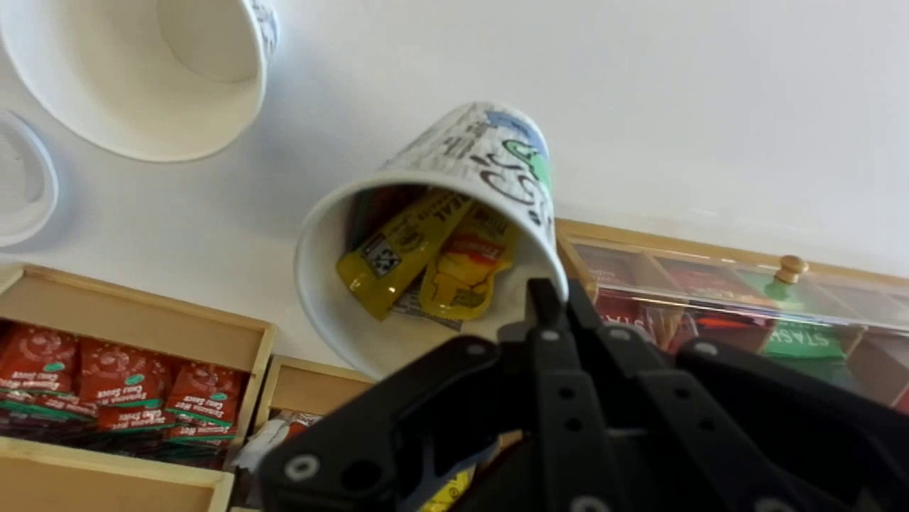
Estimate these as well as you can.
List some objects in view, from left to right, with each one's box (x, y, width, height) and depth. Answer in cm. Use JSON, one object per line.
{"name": "white plastic lid", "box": [0, 110, 59, 137], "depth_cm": 31.6}
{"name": "red sauce packet", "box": [0, 325, 78, 68], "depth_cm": 30.3}
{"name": "red sauce packet", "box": [0, 390, 36, 23], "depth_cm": 29.5}
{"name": "red sauce packet", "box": [35, 395, 63, 25], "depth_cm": 30.5}
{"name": "red sauce packet", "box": [80, 338, 90, 69], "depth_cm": 31.0}
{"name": "red sauce packet", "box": [97, 407, 79, 25], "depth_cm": 30.2}
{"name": "red sauce packet", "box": [165, 425, 71, 22], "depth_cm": 32.2}
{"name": "red sauce packet", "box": [167, 362, 78, 64], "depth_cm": 32.0}
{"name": "yellow condiment packet", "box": [336, 188, 136, 133], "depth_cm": 18.0}
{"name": "green tea packet", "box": [763, 319, 83, 42], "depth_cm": 34.3}

